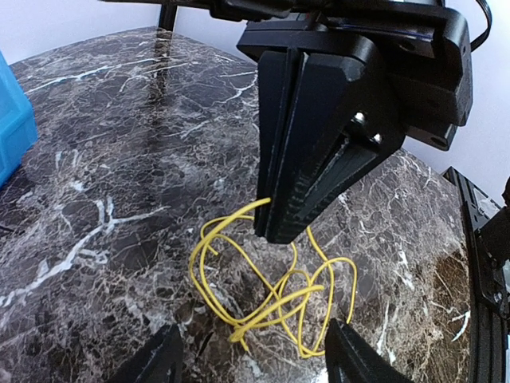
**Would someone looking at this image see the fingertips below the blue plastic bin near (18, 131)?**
Yes

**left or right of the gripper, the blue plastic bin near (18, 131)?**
Left

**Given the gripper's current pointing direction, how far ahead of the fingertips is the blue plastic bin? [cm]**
9.3 centimetres

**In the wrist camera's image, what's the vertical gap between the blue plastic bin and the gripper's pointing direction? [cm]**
Up: 6.8 centimetres

